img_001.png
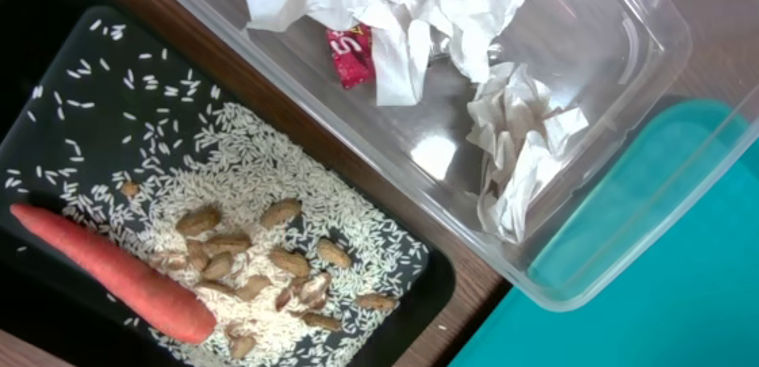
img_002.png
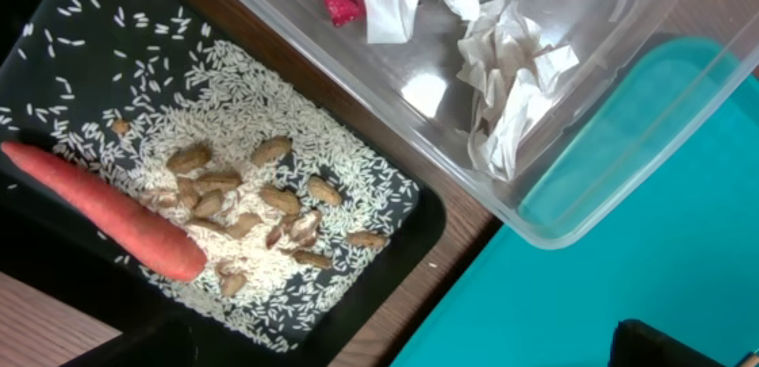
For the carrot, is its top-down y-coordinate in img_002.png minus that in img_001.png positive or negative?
negative

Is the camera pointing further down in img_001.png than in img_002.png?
no

